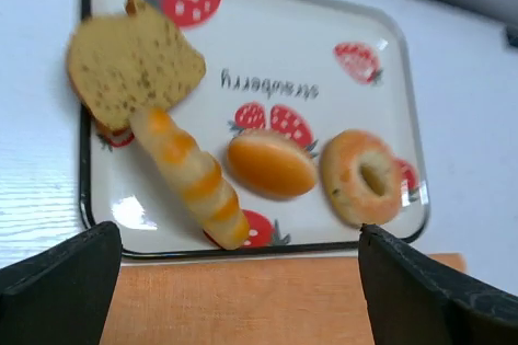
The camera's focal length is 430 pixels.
Excluding the object nearer the right edge of the view, which one remains, the golden-tan bagel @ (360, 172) or the round orange bun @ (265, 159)?
=> the round orange bun
Seen from the wrist camera, if the arm fetches the golden-tan bagel and brings it back to the gripper's starting point, is the trip out a move to the left?
=> no
